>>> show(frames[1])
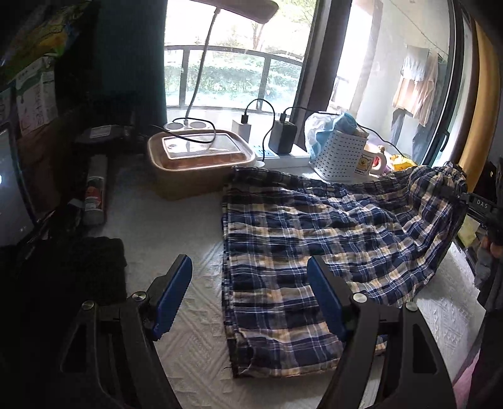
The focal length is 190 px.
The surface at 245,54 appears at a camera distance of 139.0 cm.
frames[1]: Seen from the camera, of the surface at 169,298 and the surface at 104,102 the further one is the surface at 104,102.
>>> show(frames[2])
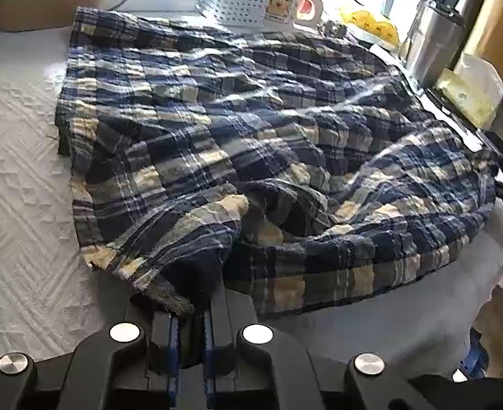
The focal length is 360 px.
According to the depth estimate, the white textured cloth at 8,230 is 16.3 cm from the camera.
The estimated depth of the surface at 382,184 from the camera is 27.0 cm.
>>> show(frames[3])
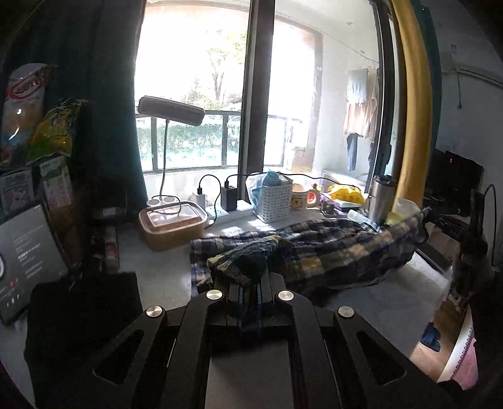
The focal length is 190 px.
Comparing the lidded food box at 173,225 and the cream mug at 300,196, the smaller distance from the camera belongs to the lidded food box.
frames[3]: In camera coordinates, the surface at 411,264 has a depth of 36.7 cm.
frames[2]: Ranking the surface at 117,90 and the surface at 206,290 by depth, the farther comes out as the surface at 117,90.
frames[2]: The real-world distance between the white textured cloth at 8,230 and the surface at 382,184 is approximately 26.0 cm.
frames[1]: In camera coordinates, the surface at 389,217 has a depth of 27.1 cm.
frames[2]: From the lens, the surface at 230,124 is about 26.6 cm away.
